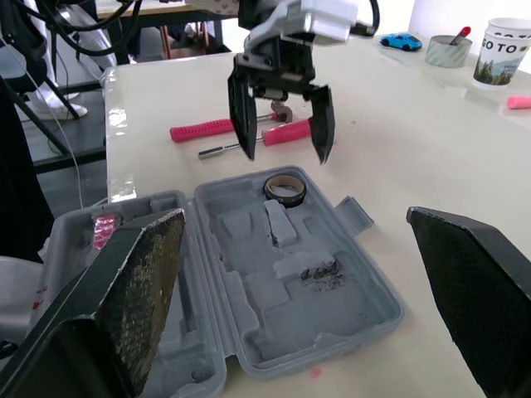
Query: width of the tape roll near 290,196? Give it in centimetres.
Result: Roughly 4.3 centimetres.
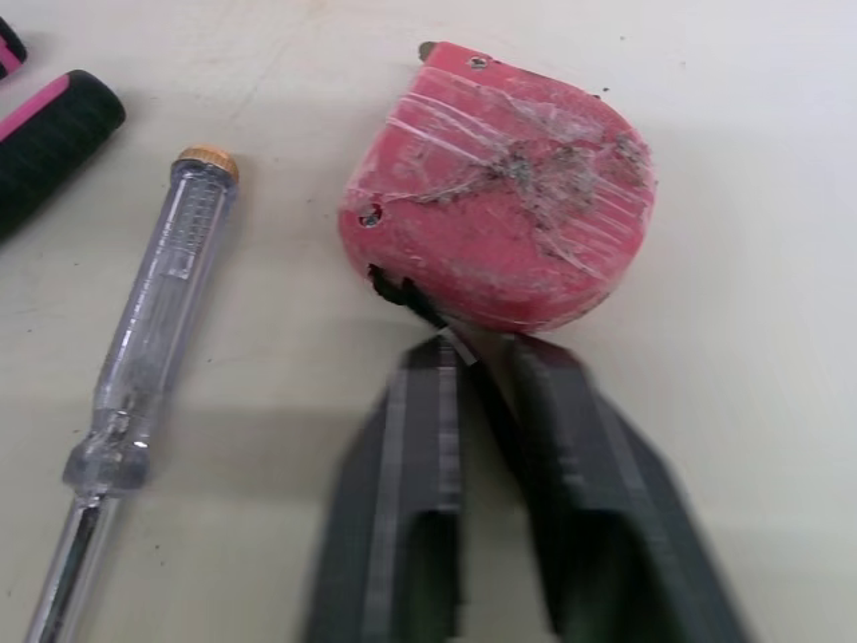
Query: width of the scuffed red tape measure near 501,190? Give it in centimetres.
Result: Roughly 5.2 centimetres.
